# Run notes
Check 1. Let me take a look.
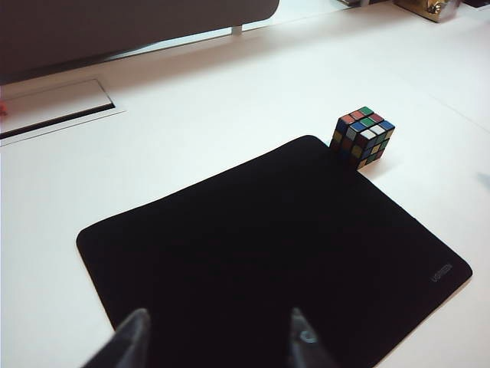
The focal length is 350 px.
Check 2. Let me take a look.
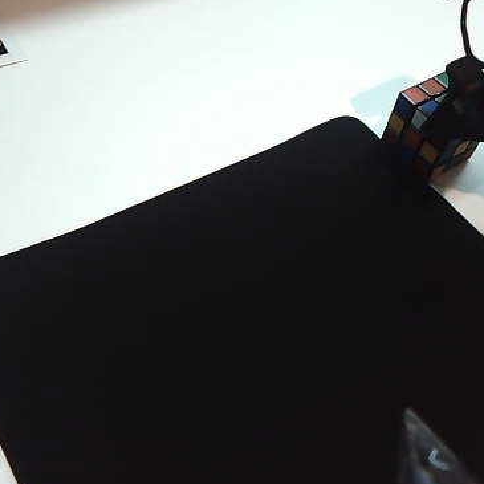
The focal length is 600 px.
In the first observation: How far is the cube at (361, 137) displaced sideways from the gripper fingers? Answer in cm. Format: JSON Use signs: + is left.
{"left_cm": -15.5}

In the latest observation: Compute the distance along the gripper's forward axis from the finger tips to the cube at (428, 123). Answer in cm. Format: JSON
{"estimate_cm": 38.3}

